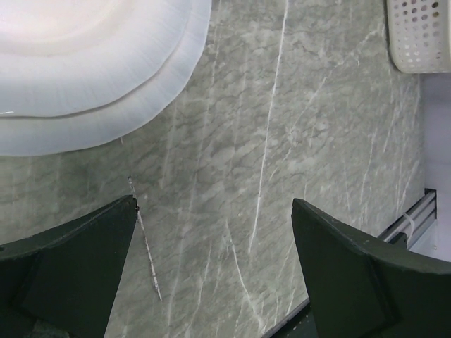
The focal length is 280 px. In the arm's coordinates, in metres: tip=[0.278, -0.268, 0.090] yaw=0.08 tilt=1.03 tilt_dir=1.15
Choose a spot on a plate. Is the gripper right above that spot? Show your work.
Plate: at (25, 136)
Spot straight below the gripper: (153, 190)
Offset right in the picture ~ -0.082 m
Offset up in the picture ~ 0.034 m
Picture right, in the arm's axes = (cos(yaw), sin(yaw)) = (cos(0.08), sin(0.08)) = (0.997, 0.080)
Picture up, in the arm's axes = (-sin(yaw), cos(yaw)) = (-0.080, 0.997)
Move = offset right * picture right + offset up * picture up = -0.082 * (0.997, 0.080) + 0.034 * (-0.080, 0.997) = (-0.084, 0.027) m
Goal = tip + move = (0.278, -0.268) + (-0.084, 0.027) = (0.194, -0.241) m
Distance to move = sqrt((-0.084)**2 + 0.027**2) = 0.088 m
Lined up (within 0.02 m)? 0.088 >= 0.02, so no
